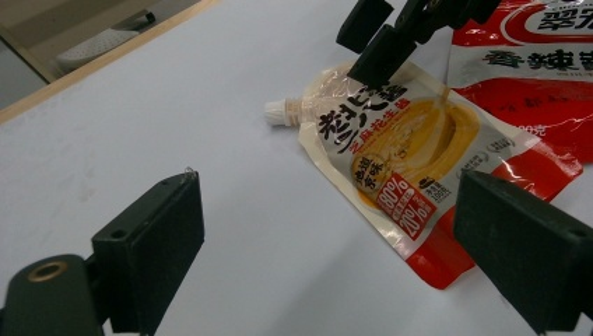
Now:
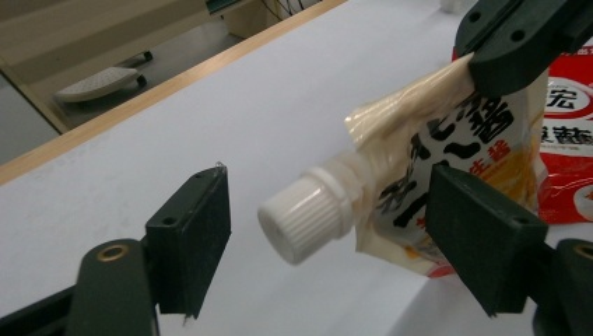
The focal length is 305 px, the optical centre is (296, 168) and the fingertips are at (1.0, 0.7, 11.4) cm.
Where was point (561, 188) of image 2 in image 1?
[582, 120]
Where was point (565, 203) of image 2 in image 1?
[588, 136]
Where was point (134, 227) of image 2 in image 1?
[99, 177]
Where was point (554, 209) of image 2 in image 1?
[574, 144]
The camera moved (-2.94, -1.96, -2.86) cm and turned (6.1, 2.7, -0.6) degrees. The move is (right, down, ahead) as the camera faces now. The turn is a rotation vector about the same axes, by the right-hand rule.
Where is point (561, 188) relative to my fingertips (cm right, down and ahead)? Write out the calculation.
Match in image 1: (582, 120)
Lens distortion: small
Without the rotation = (582, 120) rotated by (-6.1, -2.7, 0.6) degrees = (554, 157)
Shift in y = 157 - 188 = -31 px
Pixels from centre = 157 - 168 = -11 px
Depth = (focal length × move down - pixels from centre × move ahead) / shift = (305 × (-1.96) - (-11) × (-2.86)) / (-31) = (-597.8 - 31.46) / (-31) = -629.26 / (-31) = 20.3 cm
Right of the camera ≈ 17.8 cm
Down from the camera ≈ 1.4 cm
Offset = (right, down, depth) - fingertips = (17.8, 1.4, 20.3) - (1.0, 0.7, 11.4) = (16.8, 0.7, 8.9) cm
Between the fingers? no
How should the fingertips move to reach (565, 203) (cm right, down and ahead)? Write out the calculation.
Match in image 1: (588, 136)
Lens distortion: small
Without the rotation = (588, 136) rotated by (-6.1, -2.7, 0.6) degrees = (560, 172)
Shift in y = 172 - 203 = -31 px
Pixels from centre = 172 - 168 = 4 px
Depth = (focal length × move down - pixels from centre × move ahead) / shift = (305 × (-1.96) - 4 × (-2.86)) / (-31) = (-597.8 - (-11.44)) / (-31) = -586.36 / (-31) = 18.9 cm
Right of the camera ≈ 16.9 cm
Down from the camera ≈ 2.2 cm
Offset = (right, down, depth) - fingertips = (16.9, 2.2, 18.9) - (1.0, 0.7, 11.4) = (15.9, 1.5, 7.5) cm
Between the fingers? no
